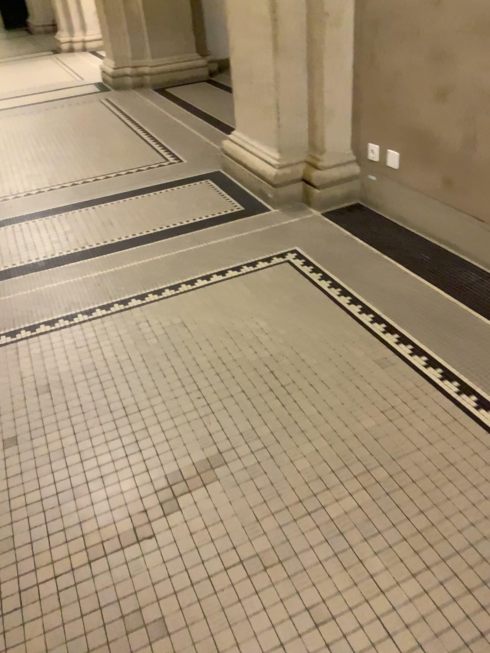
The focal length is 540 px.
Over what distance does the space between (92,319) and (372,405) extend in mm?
1255

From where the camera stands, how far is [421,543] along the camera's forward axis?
135 cm

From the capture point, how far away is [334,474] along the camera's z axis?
1552 mm

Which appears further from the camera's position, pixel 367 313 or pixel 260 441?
pixel 367 313

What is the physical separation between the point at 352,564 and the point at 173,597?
1.43 feet

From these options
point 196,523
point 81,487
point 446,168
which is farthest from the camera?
point 446,168

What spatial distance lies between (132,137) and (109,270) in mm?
2424

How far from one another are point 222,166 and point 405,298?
2062mm

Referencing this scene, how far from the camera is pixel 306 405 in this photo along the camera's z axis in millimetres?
1798

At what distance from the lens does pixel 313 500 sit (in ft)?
4.87

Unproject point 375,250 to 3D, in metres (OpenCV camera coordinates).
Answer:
(0.64, -0.34, 2.65)

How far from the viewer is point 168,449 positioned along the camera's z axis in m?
1.69

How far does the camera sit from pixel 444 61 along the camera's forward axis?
227 centimetres

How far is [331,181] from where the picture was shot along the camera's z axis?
304 cm

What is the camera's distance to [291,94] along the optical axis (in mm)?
2953

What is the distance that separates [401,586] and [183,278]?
5.52 feet

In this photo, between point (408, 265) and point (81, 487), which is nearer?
point (81, 487)

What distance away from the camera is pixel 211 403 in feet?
6.05

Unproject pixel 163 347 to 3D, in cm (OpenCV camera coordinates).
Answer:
(-32, 11, 214)

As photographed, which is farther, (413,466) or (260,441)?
(260,441)

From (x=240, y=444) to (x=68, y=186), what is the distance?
279cm

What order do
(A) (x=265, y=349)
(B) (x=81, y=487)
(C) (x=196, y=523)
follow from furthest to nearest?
(A) (x=265, y=349) → (B) (x=81, y=487) → (C) (x=196, y=523)

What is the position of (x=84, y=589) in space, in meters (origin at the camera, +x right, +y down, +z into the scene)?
(-0.39, 0.66, 1.33)
